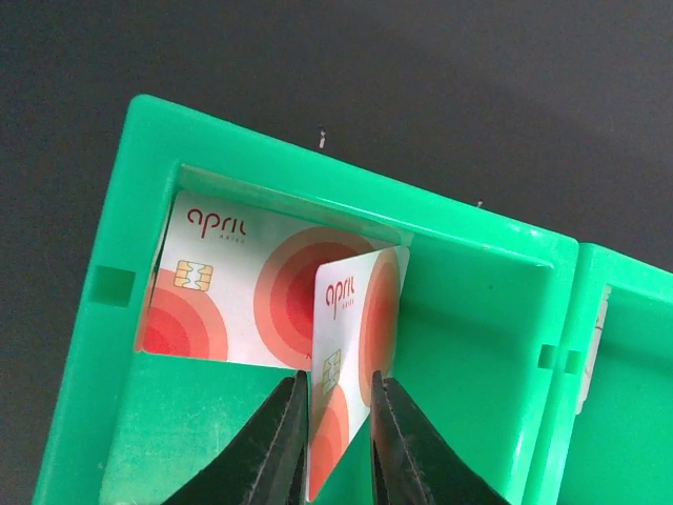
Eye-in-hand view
* **the spot at (621, 306) depth from viewpoint:** 8.0 inches
* **true distance the spot at (375, 299) to the spot at (570, 409):** 2.5 inches
* **est. distance the spot at (530, 135) to the spot at (290, 32):** 5.2 inches
* **the spot at (644, 439) behind the spot at (375, 299) (depth):** 2.4 inches
* **the spot at (530, 135) distance from viewpoint:** 8.4 inches
* **closest between the spot at (290, 32) and the spot at (487, 447):** The spot at (487, 447)
* **lens-to-spot at (570, 409) distance:** 4.7 inches
